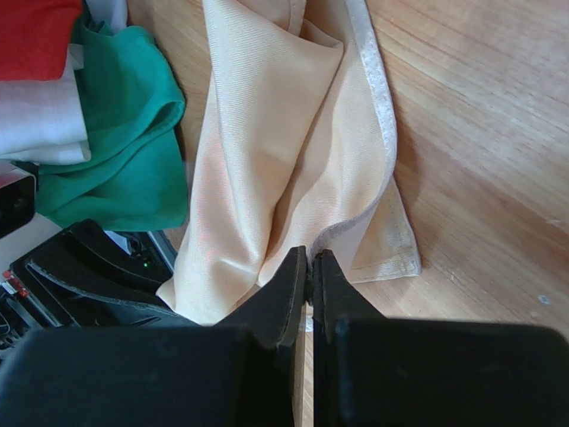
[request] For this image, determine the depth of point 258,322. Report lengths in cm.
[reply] 7.8
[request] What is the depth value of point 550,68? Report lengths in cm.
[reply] 9.4
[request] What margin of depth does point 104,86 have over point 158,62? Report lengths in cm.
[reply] 4.7
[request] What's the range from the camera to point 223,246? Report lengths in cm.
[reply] 19.7
